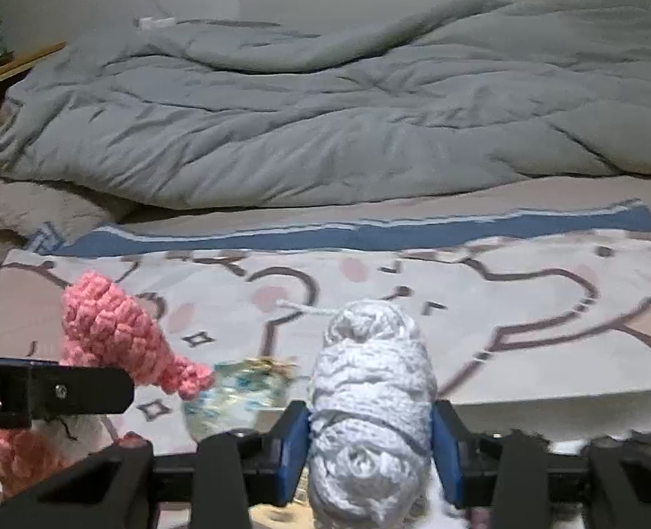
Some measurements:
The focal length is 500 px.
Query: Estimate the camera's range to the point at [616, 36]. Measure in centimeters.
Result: 84.7 centimeters
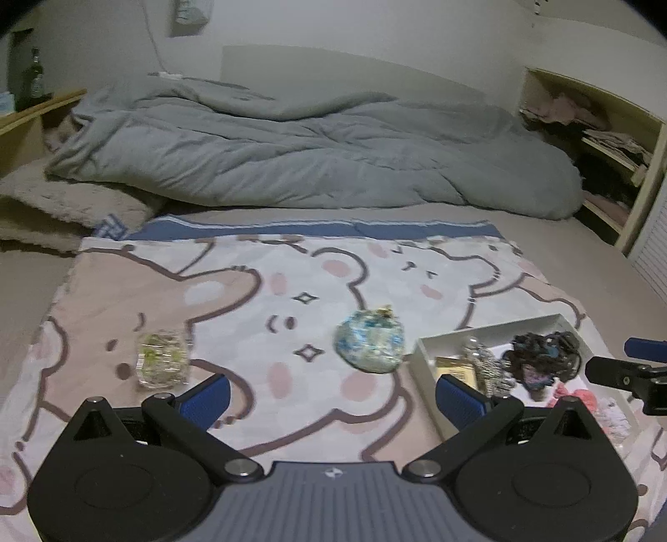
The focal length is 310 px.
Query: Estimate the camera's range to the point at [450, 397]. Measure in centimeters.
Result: 12.2 centimeters
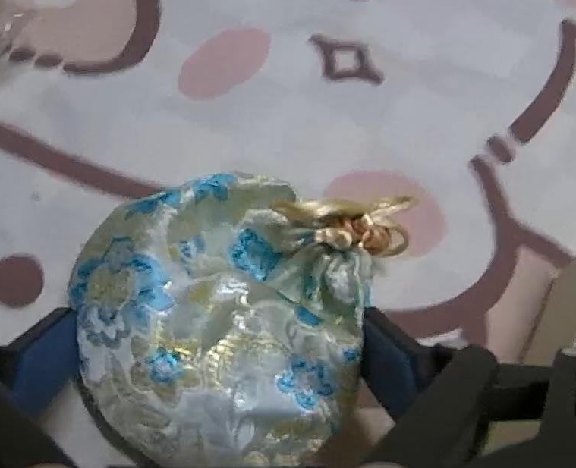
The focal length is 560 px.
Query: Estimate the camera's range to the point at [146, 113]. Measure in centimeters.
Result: 22.1 centimeters
